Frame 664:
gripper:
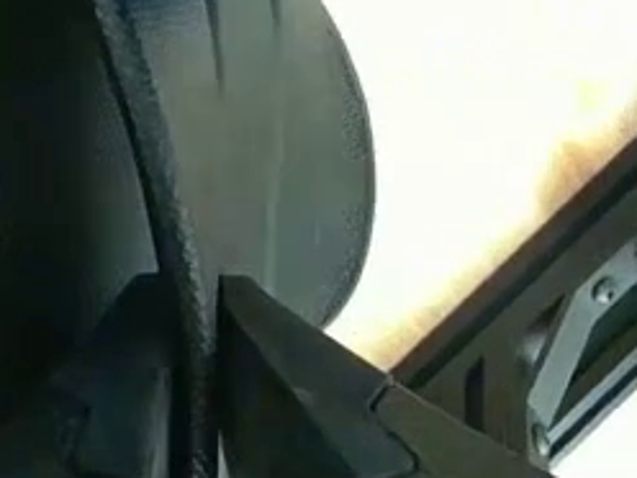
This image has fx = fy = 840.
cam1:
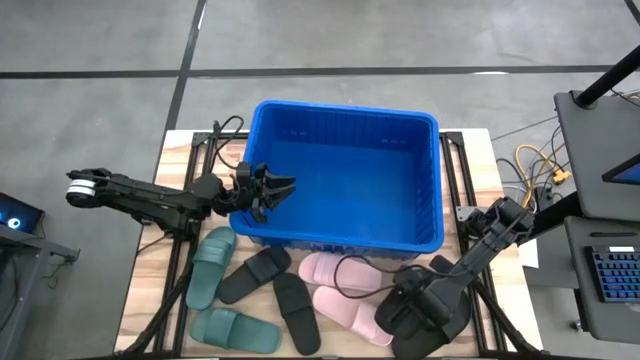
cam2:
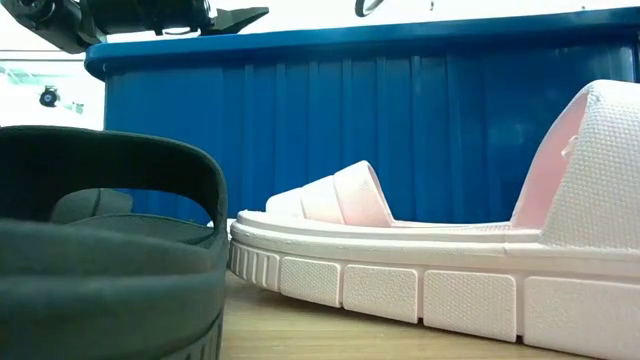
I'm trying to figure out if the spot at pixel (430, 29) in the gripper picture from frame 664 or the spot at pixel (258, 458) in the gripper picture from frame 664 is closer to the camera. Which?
the spot at pixel (258, 458) in the gripper picture from frame 664
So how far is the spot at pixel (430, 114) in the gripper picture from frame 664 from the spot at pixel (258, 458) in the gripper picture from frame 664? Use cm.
approximately 19.5 centimeters
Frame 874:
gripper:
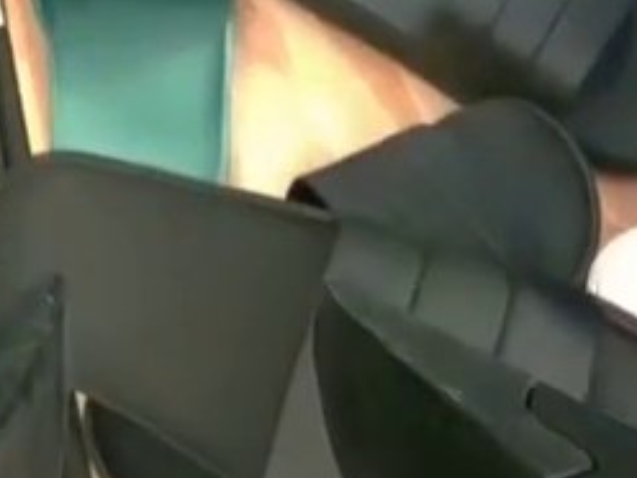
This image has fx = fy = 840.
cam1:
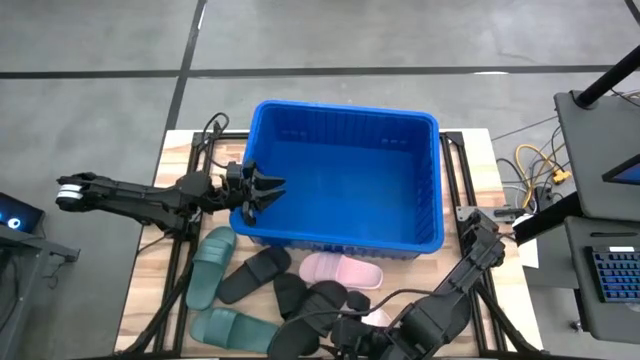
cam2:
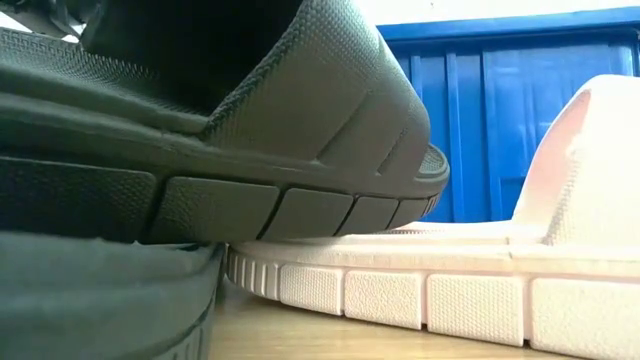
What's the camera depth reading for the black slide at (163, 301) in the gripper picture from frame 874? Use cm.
approximately 28.7 centimeters
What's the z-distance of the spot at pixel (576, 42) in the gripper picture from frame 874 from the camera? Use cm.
approximately 37.9 centimeters
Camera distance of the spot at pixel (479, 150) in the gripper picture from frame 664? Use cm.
approximately 28.4 centimeters
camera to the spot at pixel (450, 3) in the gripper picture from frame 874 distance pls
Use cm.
approximately 38.2 centimeters
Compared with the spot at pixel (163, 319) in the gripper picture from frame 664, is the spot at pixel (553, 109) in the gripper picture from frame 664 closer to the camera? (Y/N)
N
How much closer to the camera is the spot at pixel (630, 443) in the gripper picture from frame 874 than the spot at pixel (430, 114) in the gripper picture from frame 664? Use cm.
19.5 centimeters
